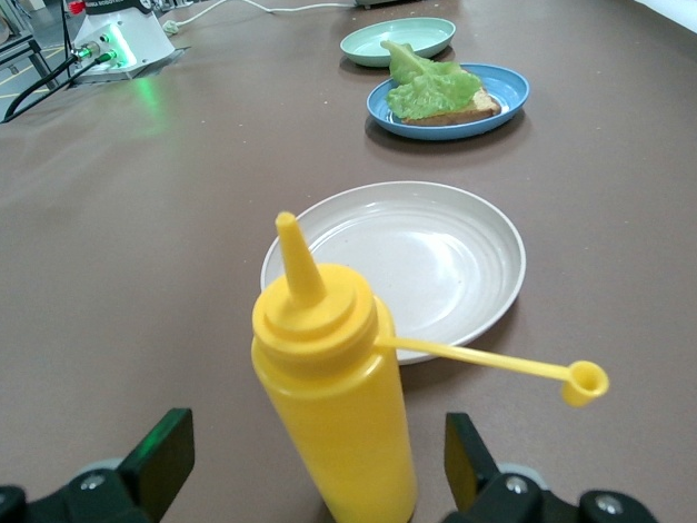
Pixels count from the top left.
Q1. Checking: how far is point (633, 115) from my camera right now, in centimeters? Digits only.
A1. 47.3

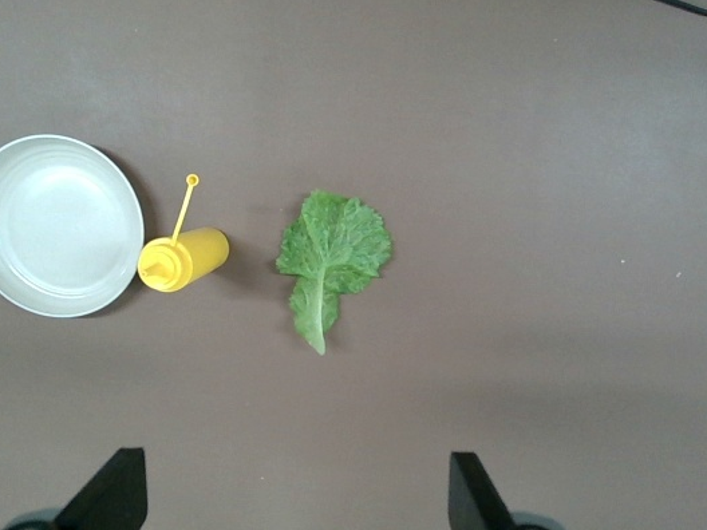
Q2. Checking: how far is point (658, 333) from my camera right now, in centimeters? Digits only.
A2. 59.8

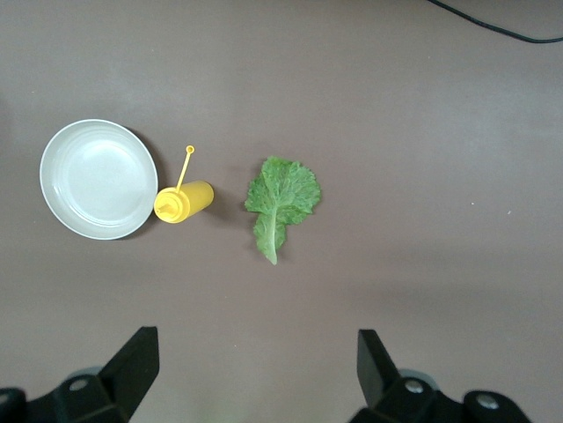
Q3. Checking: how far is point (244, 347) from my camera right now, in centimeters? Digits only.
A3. 63.0

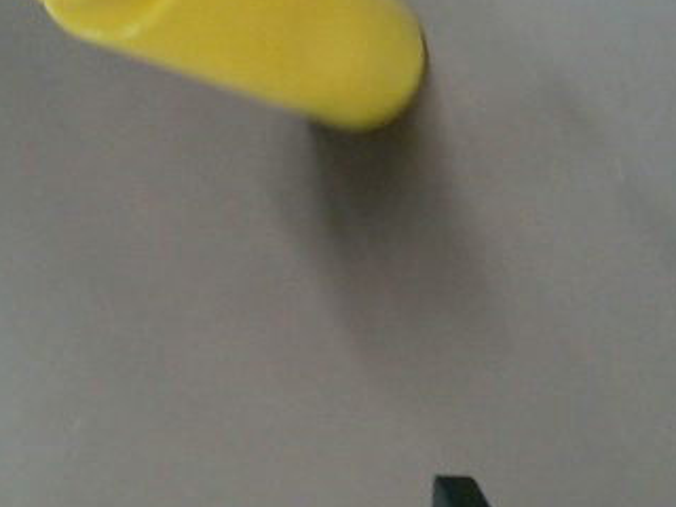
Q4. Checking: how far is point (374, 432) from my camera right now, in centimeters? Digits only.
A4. 28.5

